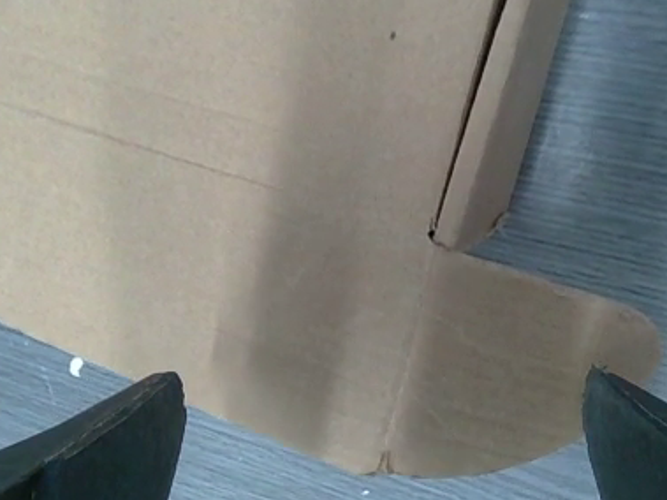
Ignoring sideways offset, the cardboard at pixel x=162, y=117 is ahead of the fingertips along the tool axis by 5cm.
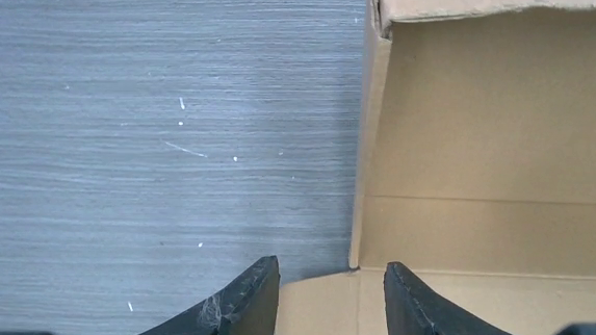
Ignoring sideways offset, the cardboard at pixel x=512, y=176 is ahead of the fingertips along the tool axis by 11cm.
